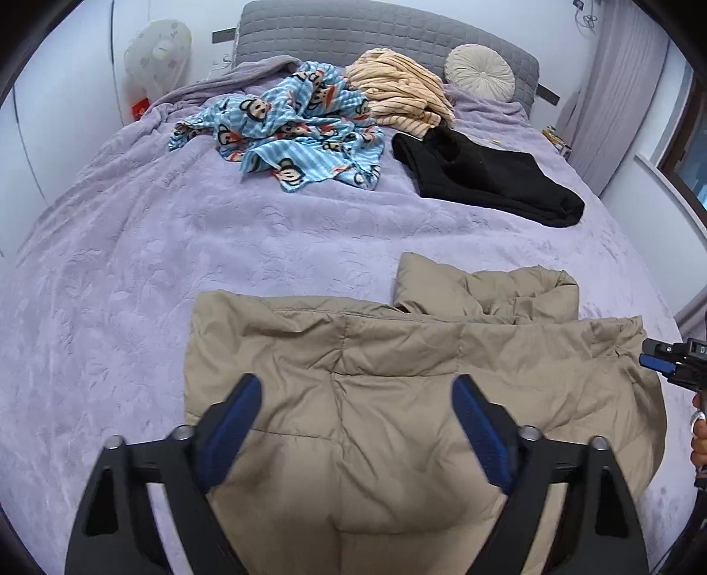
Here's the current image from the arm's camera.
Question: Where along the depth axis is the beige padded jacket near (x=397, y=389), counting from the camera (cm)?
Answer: 19.3 centimetres

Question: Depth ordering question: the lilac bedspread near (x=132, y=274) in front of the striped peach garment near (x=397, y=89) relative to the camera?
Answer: Yes

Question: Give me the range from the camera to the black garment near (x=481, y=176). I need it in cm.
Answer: 44.0 centimetres

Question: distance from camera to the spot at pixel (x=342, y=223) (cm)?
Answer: 34.8 centimetres

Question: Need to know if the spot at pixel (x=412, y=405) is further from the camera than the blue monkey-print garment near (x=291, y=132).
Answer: No

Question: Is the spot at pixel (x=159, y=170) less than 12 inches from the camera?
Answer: No

